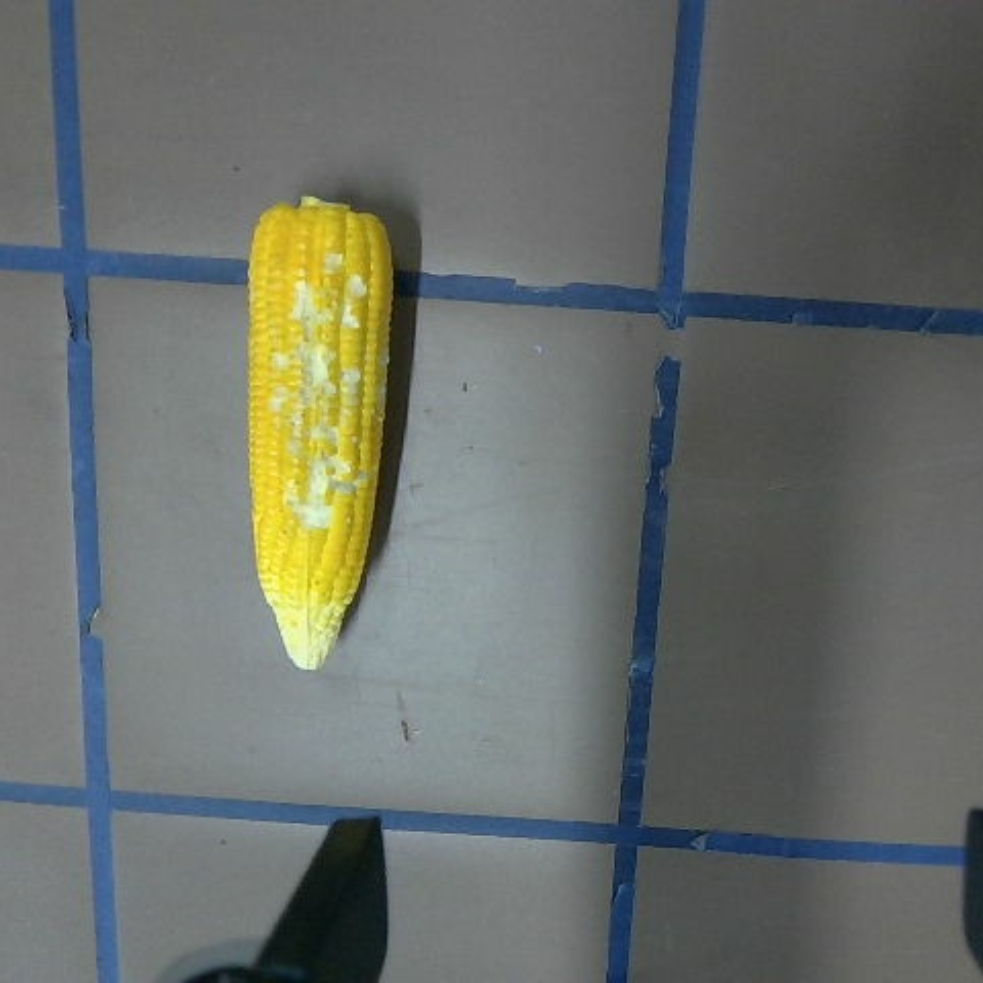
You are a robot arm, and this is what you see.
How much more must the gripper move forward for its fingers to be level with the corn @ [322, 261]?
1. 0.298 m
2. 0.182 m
2
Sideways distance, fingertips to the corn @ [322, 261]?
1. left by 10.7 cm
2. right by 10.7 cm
1
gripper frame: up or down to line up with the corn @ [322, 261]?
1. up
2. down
1
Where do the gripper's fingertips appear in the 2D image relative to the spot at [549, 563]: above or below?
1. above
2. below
2
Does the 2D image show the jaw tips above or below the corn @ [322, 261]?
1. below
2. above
1
